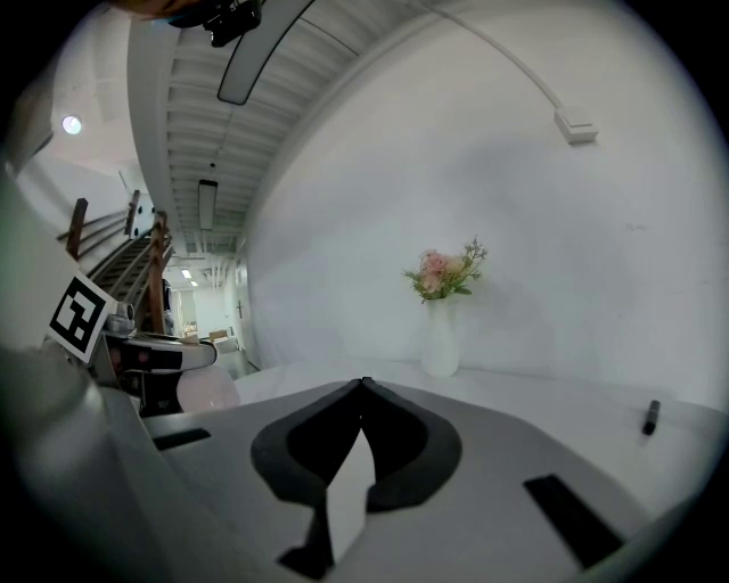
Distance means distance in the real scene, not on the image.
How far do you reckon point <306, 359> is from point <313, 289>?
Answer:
My estimate is 18.3 inches.
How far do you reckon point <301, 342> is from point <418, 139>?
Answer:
My estimate is 46.1 inches.
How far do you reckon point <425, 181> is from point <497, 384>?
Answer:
My estimate is 21.9 inches.
